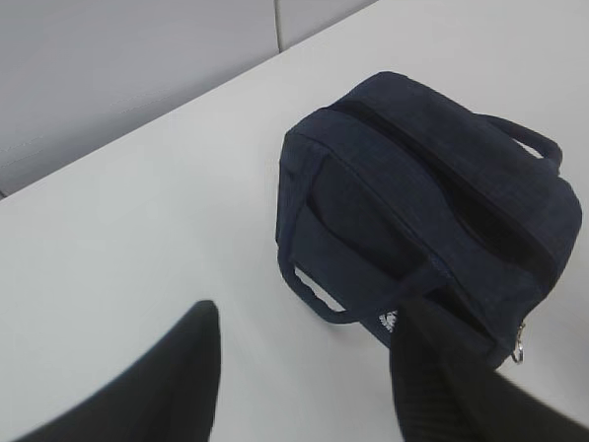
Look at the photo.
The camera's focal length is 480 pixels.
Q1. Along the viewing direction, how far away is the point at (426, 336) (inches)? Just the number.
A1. 3.9

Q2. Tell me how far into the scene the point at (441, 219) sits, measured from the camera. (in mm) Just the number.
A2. 311

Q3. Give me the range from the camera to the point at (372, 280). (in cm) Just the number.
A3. 36.5

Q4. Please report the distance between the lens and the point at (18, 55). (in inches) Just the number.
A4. 18.8

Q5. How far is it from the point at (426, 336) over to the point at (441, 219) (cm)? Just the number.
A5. 22.5

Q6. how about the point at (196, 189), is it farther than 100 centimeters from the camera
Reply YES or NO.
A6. NO.

